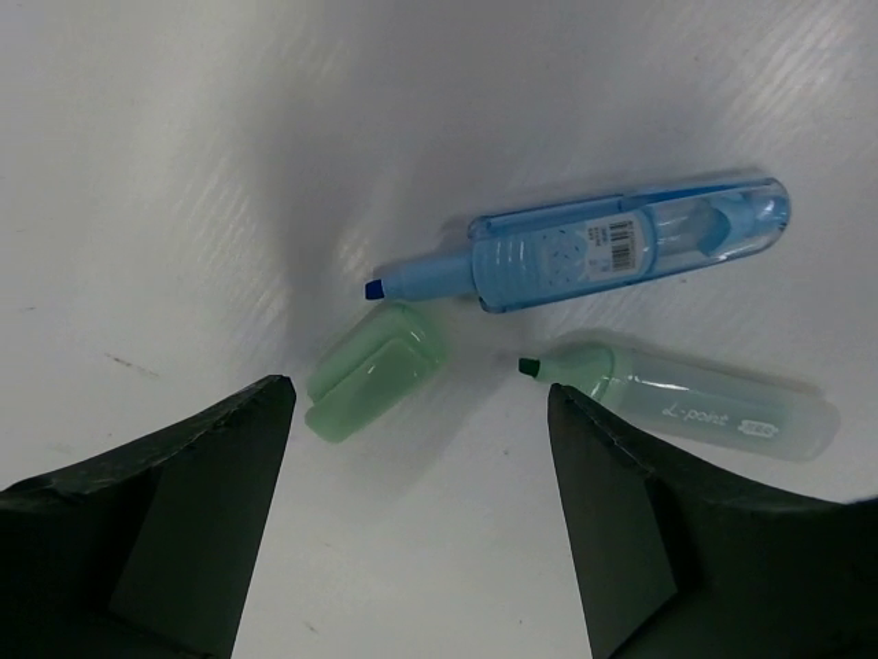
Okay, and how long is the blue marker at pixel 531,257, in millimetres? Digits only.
113

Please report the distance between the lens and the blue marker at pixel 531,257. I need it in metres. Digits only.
0.140

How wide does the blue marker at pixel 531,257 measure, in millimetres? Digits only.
25

